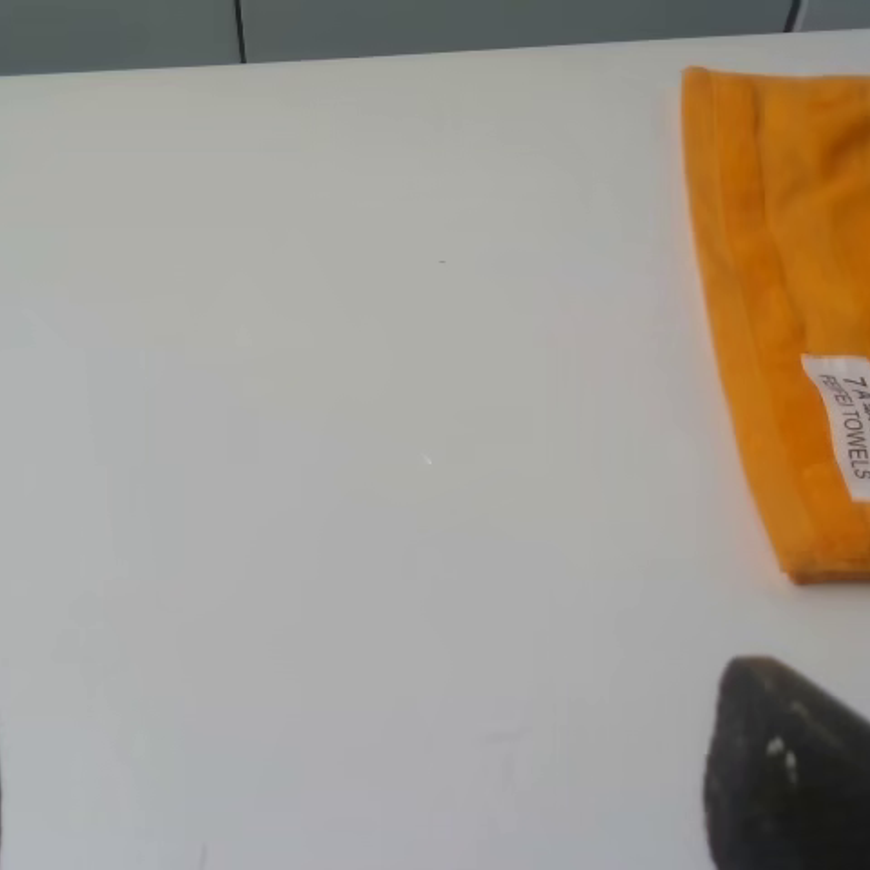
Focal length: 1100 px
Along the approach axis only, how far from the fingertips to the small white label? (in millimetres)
341 mm
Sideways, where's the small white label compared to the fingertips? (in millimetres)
226 mm to the right
